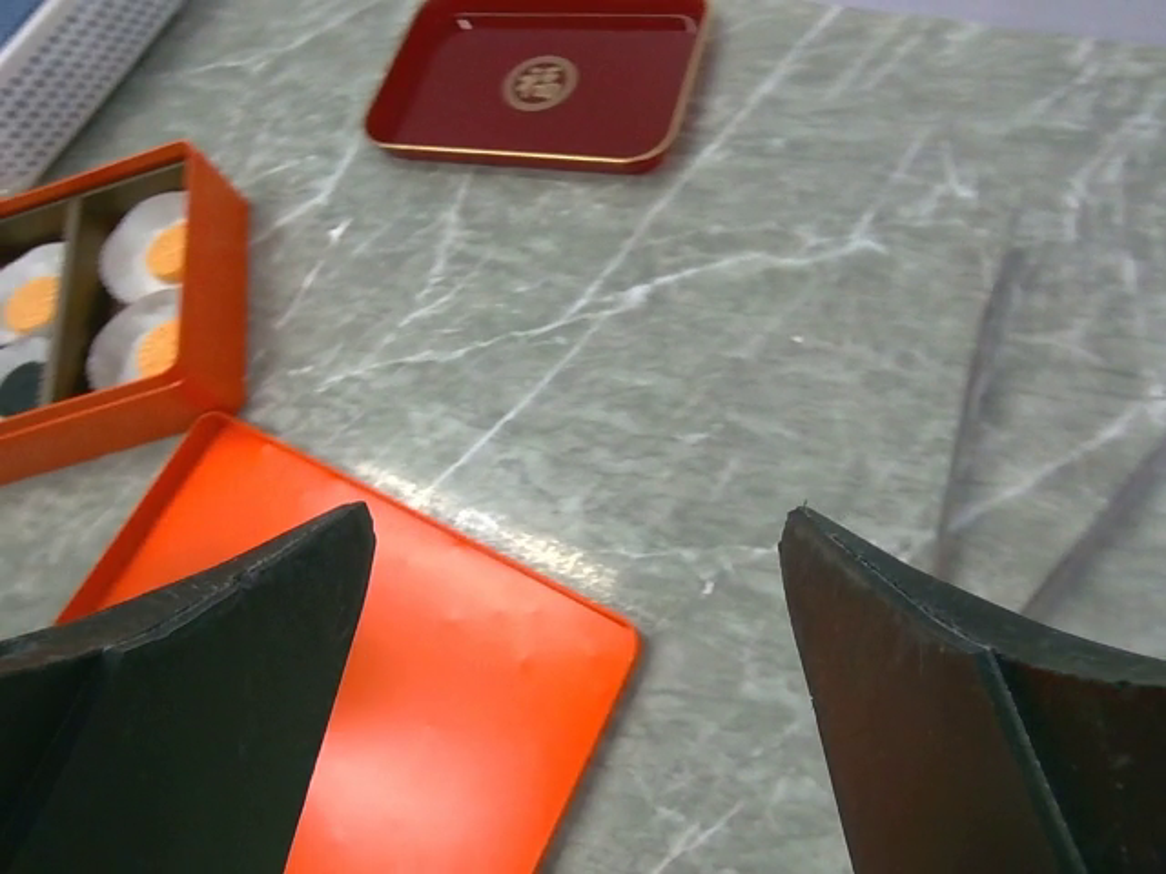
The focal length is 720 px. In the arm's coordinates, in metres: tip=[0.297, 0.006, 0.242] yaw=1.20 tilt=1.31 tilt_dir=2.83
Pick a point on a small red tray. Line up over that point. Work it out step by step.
Small red tray: pixel (483, 678)
Spot straight below the gripper: (680, 661)
Gap right in the image ~ -0.102 m
Gap up in the image ~ -0.008 m
Image right, in the arm's axes = (cos(yaw), sin(yaw)) = (cos(1.20), sin(1.20)) = (0.362, 0.932)
Image up, in the arm's axes = (-sin(yaw), cos(yaw)) = (-0.932, 0.362)
Move = gap right * image right + gap up * image up = -0.102 * (0.362, 0.932) + (-0.008) * (-0.932, 0.362) = (-0.029, -0.098) m
Target = tip + move = (0.297, 0.006) + (-0.029, -0.098) = (0.268, -0.092) m
Length of the move = sqrt((-0.029)**2 + (-0.098)**2) = 0.102 m
Lined up to begin with (within 0.02 m)? 0.102 >= 0.02, so no
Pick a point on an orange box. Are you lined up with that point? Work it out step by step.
Orange box: pixel (79, 423)
Spot straight below the gripper: (680, 661)
Gap right in the image ~ -0.363 m
Gap up in the image ~ 0.140 m
Image right, in the arm's axes = (cos(yaw), sin(yaw)) = (cos(1.20), sin(1.20)) = (0.362, 0.932)
Image up, in the arm's axes = (-sin(yaw), cos(yaw)) = (-0.932, 0.362)
Move = gap right * image right + gap up * image up = -0.363 * (0.362, 0.932) + 0.140 * (-0.932, 0.362) = (-0.262, -0.288) m
Target = tip + move = (0.297, 0.006) + (-0.262, -0.288) = (0.035, -0.282) m
Length of the move = sqrt((-0.262)**2 + (-0.288)**2) = 0.389 m
Lined up (within 0.02 m)? 0.389 >= 0.02, so no
